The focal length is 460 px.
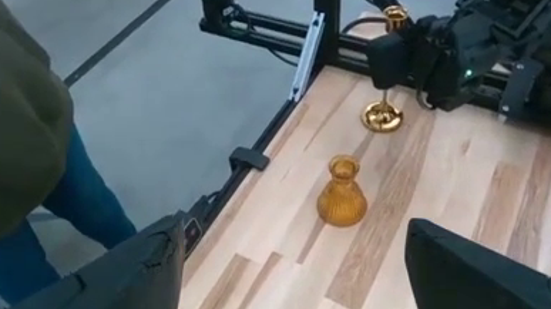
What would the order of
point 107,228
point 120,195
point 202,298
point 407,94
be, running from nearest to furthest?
point 202,298
point 407,94
point 107,228
point 120,195

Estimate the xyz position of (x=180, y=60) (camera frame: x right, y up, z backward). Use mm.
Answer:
(-444, 435, -2118)

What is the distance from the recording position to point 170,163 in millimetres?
1739

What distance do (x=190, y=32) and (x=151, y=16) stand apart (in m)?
0.275

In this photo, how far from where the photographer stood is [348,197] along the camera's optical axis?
0.621m

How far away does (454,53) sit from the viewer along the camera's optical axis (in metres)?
0.473

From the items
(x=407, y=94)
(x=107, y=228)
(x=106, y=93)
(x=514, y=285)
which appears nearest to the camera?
(x=514, y=285)

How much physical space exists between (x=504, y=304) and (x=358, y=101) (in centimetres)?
73.1

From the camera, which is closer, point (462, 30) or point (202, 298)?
point (462, 30)

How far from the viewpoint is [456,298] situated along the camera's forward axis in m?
0.084

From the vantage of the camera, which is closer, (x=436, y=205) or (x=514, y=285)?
(x=514, y=285)

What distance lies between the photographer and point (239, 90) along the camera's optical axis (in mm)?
1963

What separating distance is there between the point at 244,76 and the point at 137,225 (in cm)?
80.9

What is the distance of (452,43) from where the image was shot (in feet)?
1.556

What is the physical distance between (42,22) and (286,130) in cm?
219.6

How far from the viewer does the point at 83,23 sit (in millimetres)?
2368

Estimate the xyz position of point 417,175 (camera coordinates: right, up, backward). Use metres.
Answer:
(0.206, -0.031, -0.681)

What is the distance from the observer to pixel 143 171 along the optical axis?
1.724m

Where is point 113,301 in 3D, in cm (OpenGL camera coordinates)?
(-2.4, -2.1, -6.5)

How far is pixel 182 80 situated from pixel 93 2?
90.5cm

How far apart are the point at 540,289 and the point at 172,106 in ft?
6.351

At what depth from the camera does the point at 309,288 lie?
0.582m
